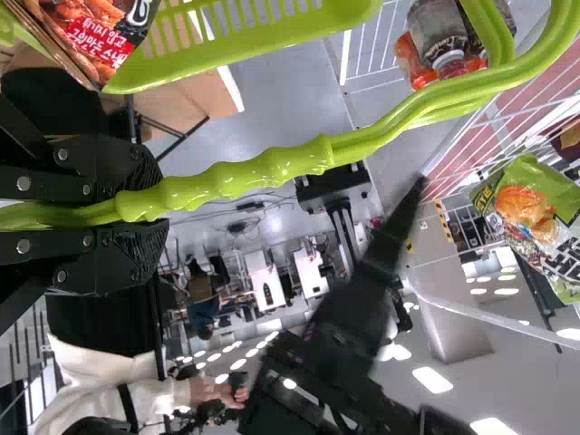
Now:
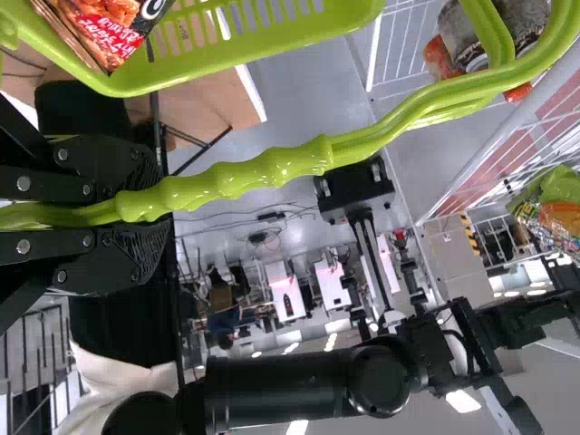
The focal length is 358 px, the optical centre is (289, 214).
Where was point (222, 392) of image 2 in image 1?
moved
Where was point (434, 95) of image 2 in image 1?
moved
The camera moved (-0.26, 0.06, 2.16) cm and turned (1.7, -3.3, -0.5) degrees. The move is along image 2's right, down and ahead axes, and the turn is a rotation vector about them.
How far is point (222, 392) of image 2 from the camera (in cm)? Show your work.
Same point in image 1: it moved, so can't triangulate
Depth ≈ 37.0 cm
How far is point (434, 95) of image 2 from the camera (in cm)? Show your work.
Same point in image 1: it moved, so can't triangulate
Depth ≈ 17.2 cm
